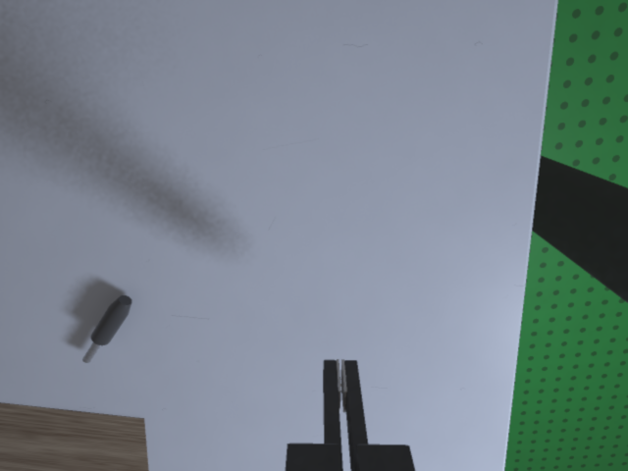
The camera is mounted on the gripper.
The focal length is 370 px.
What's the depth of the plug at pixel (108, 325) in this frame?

174 mm.

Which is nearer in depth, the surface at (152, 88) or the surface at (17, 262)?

The surface at (152, 88).

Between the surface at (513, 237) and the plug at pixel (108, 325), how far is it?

187 mm.

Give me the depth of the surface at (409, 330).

182 mm.

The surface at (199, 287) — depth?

176 mm.

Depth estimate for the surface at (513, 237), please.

161 mm.

